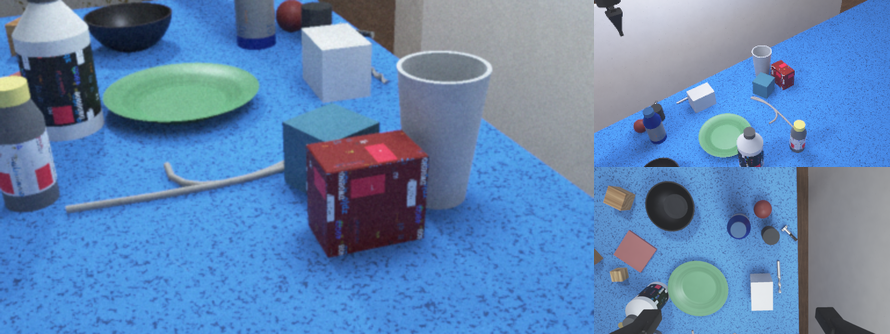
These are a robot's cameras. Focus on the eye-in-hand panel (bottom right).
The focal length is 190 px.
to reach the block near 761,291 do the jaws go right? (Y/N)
Y.
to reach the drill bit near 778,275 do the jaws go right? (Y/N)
Y.
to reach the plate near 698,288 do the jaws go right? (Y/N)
N.
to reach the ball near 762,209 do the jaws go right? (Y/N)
Y.
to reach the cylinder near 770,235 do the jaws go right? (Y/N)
Y.
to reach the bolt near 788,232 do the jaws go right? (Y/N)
Y.
